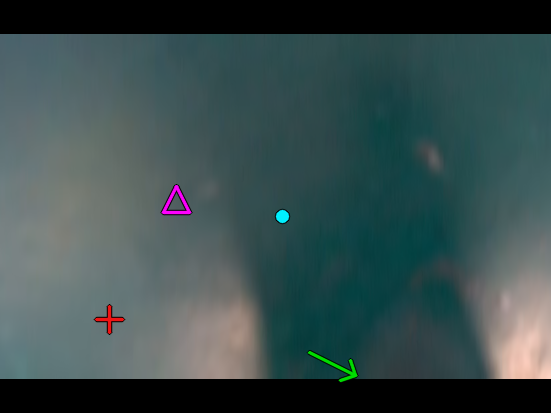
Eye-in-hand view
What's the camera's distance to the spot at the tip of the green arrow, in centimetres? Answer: 9.6 cm
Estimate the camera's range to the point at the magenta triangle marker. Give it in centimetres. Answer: 9.6 cm
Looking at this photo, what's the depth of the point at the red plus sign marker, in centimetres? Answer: 10.6 cm
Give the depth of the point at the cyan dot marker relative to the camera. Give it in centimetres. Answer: 9.2 cm
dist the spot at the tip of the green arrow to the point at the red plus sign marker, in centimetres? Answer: 5.4 cm
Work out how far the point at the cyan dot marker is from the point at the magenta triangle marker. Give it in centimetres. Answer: 2.1 cm
